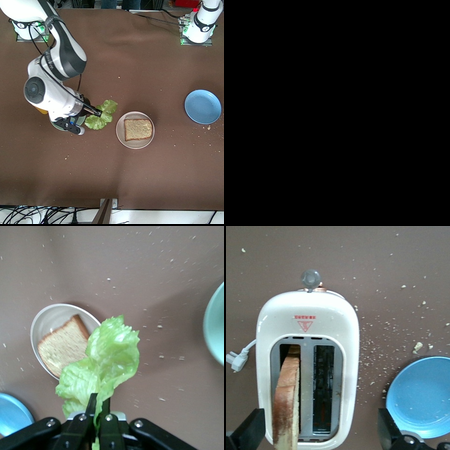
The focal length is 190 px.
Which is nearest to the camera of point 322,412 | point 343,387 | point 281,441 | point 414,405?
point 281,441

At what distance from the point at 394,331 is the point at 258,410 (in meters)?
0.317

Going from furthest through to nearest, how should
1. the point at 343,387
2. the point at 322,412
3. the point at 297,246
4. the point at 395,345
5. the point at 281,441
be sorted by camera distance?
the point at 395,345 > the point at 297,246 > the point at 322,412 > the point at 343,387 > the point at 281,441

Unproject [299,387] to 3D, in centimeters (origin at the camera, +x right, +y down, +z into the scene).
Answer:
(-5.1, 6.4, 24.8)

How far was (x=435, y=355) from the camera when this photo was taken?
1.355 feet

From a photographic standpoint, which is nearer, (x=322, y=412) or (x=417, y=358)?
(x=322, y=412)

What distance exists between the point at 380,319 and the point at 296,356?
210 mm

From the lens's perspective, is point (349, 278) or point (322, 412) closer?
point (322, 412)

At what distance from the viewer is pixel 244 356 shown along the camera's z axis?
1.214 feet

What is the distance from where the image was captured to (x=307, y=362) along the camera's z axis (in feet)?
0.772

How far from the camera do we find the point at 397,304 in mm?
382

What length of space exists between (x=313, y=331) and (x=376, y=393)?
0.271 m

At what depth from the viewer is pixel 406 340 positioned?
401 millimetres

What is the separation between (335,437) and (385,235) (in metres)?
0.350

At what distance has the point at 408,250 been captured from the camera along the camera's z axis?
14.16 inches

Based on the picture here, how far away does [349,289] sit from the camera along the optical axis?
0.370m

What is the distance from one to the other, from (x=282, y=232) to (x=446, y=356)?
411 millimetres

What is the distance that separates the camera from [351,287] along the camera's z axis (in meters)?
0.369

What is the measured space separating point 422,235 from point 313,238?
0.201 m

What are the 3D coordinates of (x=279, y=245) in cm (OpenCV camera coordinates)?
(-10.6, -16.7, 34.4)

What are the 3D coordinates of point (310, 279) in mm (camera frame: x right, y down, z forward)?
(-34, -70, 228)

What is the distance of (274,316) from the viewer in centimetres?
21.3

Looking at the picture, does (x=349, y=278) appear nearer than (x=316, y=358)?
No
